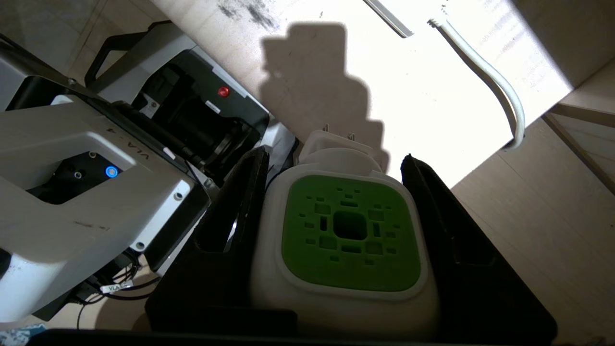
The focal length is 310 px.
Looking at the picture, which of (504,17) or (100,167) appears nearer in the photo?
(504,17)

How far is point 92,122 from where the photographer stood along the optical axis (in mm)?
365

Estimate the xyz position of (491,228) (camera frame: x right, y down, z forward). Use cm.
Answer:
(66.2, 20.5, 112.0)

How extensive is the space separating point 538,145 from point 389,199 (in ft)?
3.97

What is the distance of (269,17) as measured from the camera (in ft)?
0.84

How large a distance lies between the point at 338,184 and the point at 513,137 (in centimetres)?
25.1

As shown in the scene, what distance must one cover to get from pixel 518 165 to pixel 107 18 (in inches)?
54.29

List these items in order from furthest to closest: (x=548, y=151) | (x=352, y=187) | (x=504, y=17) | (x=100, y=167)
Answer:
1. (x=548, y=151)
2. (x=100, y=167)
3. (x=504, y=17)
4. (x=352, y=187)

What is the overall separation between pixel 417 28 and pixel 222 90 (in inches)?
23.03

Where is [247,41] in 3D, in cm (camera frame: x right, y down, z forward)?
(-5.0, -10.9, 26.0)

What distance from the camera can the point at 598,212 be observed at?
3.599 ft

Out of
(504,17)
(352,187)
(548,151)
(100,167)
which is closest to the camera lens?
(352,187)

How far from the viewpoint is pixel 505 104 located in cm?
26.1

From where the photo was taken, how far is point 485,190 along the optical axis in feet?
3.56

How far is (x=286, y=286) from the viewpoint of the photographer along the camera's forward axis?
0.07m

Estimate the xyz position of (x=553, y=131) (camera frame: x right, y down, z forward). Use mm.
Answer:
(783, -130, 985)

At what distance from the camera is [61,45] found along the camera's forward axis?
0.92 m

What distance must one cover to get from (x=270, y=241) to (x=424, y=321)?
0.137 ft

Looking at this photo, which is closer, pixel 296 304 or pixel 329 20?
pixel 296 304

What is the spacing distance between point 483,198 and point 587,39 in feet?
3.13

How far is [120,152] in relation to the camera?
1.178 feet

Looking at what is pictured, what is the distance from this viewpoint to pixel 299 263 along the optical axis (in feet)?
0.25

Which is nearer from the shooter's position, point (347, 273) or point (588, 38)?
point (347, 273)
